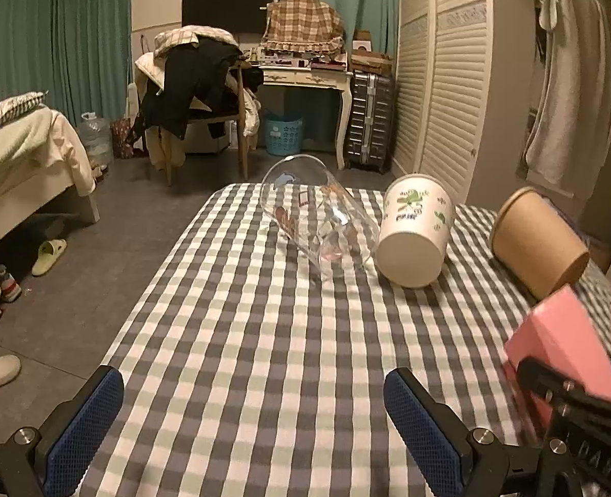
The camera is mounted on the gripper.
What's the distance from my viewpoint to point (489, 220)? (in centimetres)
38.1 cm
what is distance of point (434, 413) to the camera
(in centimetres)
7.9 cm
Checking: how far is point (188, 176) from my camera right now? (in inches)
72.9 in
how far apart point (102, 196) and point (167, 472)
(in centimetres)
188.1 cm
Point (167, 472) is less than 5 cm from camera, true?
no
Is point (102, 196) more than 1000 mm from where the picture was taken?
yes
